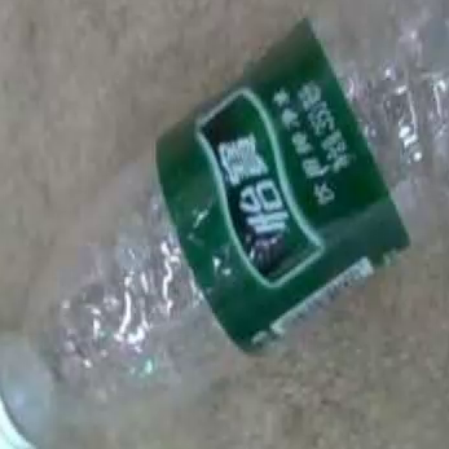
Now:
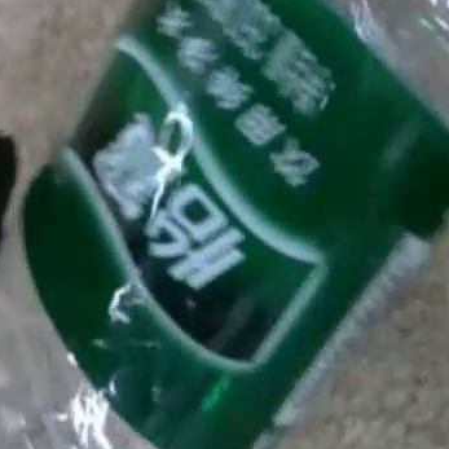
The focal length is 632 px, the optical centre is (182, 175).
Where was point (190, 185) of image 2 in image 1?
[269, 181]
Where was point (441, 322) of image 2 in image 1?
[360, 346]
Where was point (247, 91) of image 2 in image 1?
[310, 148]
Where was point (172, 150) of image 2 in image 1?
[265, 160]
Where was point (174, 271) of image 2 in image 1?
[249, 219]
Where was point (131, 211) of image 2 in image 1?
[234, 180]
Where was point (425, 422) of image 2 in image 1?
[334, 404]
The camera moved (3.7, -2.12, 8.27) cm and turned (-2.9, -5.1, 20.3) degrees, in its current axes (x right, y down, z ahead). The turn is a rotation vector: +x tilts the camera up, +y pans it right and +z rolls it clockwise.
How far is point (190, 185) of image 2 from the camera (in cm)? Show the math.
Same point in image 1: (269, 181)
Lens distortion: small
Corrected for the turn = (269, 181) rotated by (2.9, 5.1, -20.3) degrees = (317, 108)
Parallax in x = 317 − 190 = 127 px
Pixels from centre = 317 − 182 = 135 px
Depth = (focal length × move right − pixels from centre × move ahead) ÷ parallax = (632 × 3.7 − 135 × 8.27) ÷ 127 = (2338.4 − 1116.45) ÷ 127 = 1221.95 ÷ 127 = 9.6 cm
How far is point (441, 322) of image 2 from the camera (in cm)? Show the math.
Same point in image 1: (360, 346)
Lens distortion: small, but non-square pixels can throw off triangulation
Depth ≈ 16.0 cm
